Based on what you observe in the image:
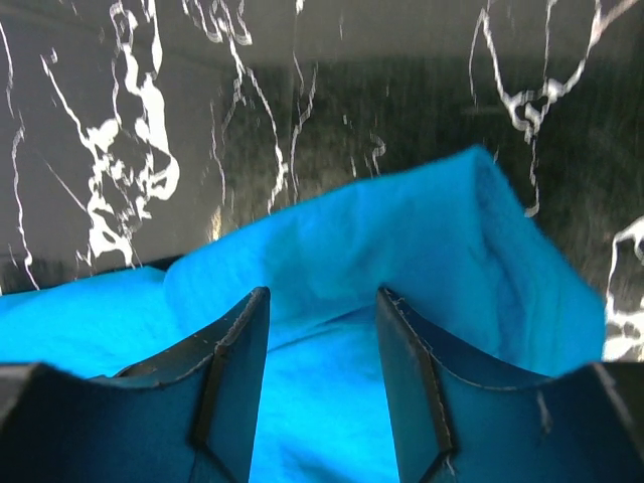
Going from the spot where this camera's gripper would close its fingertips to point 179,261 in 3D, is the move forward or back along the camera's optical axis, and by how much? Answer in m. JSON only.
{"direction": "forward", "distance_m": 0.027}

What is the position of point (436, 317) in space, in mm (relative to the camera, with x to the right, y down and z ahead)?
(39, 26, 141)

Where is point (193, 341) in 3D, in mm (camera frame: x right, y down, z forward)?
(-32, 23, 94)

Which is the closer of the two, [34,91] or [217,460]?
[217,460]

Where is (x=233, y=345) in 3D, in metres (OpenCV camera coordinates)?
(-0.022, 0.023, 0.093)

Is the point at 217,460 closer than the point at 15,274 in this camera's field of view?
Yes

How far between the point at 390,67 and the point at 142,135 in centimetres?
11.4

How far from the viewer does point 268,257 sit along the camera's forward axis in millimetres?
155

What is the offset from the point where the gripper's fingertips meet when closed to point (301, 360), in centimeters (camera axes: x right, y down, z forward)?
(-0.9, 2.9, 1.5)

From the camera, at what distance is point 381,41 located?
13.4cm

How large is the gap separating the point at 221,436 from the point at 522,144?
12.2cm

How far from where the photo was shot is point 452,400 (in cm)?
6.3

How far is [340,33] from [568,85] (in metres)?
0.08

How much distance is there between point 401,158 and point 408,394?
0.269 feet

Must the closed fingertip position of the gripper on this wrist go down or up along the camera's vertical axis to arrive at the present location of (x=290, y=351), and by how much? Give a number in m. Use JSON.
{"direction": "down", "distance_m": 0.025}

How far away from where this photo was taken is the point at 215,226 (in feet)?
0.57

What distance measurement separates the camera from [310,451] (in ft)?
0.56

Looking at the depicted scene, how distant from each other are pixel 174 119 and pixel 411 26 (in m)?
0.10

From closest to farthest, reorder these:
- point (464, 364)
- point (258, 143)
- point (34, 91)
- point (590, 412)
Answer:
point (590, 412)
point (464, 364)
point (258, 143)
point (34, 91)

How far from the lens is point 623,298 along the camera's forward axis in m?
0.13

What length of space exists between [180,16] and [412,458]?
17.5cm

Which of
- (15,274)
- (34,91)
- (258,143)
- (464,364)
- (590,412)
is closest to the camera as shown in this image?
(590,412)

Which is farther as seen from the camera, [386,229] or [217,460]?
[386,229]

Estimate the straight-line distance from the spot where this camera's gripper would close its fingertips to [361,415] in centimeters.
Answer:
5.5

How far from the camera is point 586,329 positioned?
0.13 m

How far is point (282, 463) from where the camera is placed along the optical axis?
0.18 m

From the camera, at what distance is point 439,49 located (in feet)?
0.42
